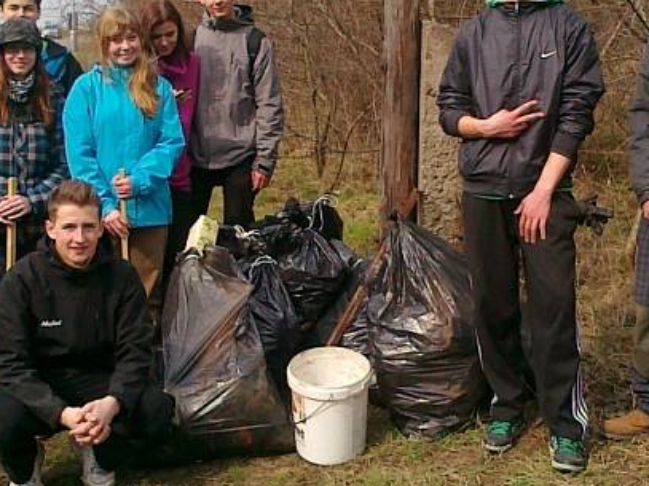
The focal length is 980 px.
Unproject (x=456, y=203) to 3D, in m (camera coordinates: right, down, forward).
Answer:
(0.68, -0.21, 5.04)

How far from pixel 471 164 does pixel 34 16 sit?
2.32m

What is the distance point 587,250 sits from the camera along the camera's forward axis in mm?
6120

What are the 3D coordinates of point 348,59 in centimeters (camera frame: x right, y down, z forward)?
(20, -150, 795)

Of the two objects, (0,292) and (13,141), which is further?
(13,141)

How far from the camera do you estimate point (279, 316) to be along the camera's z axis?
162 inches

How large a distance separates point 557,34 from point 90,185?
1858 millimetres

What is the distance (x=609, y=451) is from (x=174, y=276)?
1.85 m

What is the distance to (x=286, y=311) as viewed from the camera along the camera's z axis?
415 cm

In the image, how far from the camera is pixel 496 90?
361cm

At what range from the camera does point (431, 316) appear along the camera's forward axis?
12.9 feet

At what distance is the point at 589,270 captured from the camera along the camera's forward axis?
19.2 feet

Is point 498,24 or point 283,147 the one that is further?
point 283,147

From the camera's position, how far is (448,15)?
22.2ft

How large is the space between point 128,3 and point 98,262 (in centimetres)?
1134

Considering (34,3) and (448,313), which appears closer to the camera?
(448,313)

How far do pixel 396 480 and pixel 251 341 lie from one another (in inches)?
30.8

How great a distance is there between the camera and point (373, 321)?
4015 millimetres

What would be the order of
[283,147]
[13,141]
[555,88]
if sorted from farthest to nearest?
[283,147], [13,141], [555,88]

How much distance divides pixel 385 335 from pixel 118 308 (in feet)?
3.49

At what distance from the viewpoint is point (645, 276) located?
371 cm

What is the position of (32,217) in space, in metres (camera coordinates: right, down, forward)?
(-1.29, -0.11, 4.32)

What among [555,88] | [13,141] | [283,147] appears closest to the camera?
[555,88]
